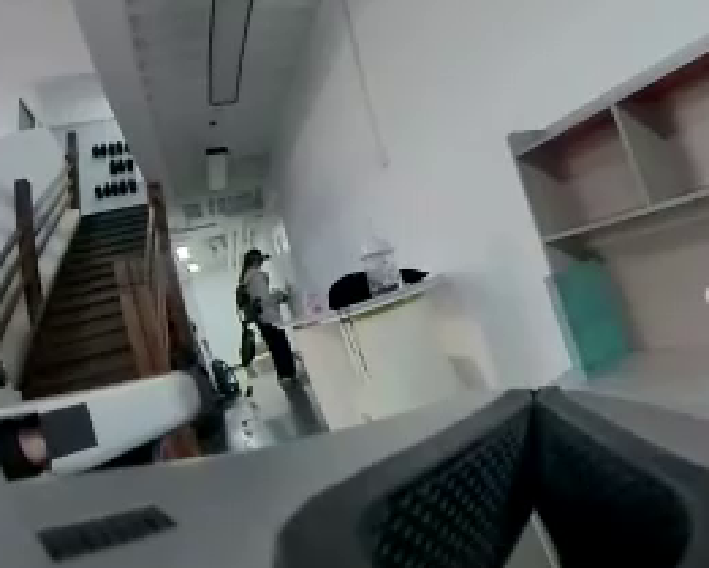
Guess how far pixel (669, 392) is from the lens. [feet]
2.0
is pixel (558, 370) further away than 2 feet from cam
Yes.
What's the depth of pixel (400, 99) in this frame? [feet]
5.3
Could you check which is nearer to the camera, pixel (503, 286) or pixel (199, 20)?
pixel (503, 286)
